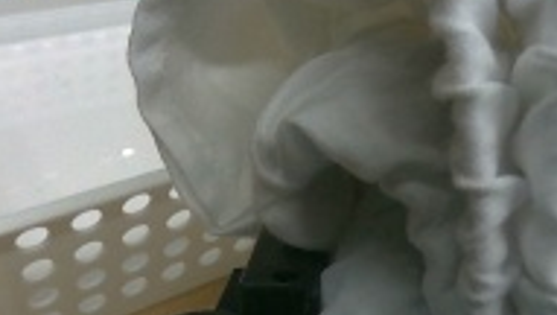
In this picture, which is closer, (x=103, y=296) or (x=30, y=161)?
(x=103, y=296)

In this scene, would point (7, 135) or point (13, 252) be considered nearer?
point (13, 252)

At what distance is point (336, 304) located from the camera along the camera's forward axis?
0.077 metres

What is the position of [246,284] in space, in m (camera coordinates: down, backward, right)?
(0.016, -0.079, -0.004)

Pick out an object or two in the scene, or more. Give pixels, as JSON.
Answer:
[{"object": "cloth", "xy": [453, 226]}]

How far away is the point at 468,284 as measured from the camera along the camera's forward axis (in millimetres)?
60

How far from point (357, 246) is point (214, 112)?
0.094 ft

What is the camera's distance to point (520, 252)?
5.8 cm

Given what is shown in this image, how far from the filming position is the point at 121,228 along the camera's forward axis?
0.655 ft

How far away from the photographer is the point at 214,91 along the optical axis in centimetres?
9.3

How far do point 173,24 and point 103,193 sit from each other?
103 millimetres

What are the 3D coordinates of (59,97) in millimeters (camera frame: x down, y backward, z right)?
(-27, -323, -102)

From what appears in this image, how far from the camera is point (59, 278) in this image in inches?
7.97

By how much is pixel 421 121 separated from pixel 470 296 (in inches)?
0.80

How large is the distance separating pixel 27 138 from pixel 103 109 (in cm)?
3.8

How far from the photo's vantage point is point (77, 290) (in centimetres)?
21.2

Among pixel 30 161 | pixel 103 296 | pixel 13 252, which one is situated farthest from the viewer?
pixel 30 161

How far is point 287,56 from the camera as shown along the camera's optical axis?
0.088 m
